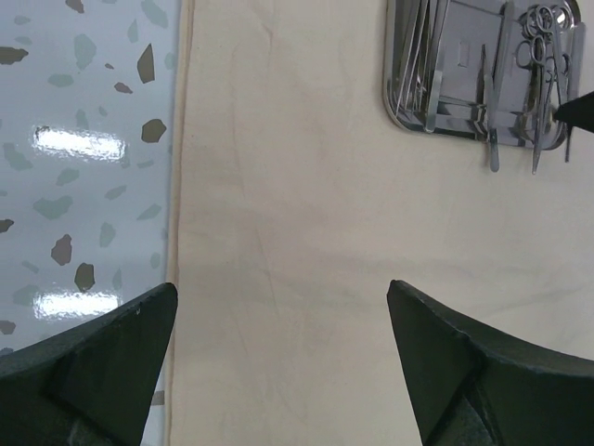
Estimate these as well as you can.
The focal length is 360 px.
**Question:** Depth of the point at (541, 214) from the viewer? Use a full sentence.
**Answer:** Judging by eye, the point at (541, 214) is 410 mm from the camera.

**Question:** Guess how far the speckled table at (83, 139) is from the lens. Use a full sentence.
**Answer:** From the lens, the speckled table at (83, 139) is about 239 mm away.

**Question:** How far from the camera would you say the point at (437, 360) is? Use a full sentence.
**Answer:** The distance from the camera to the point at (437, 360) is 98 mm.

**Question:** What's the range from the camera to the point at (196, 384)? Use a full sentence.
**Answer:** Judging by eye, the point at (196, 384) is 283 mm from the camera.

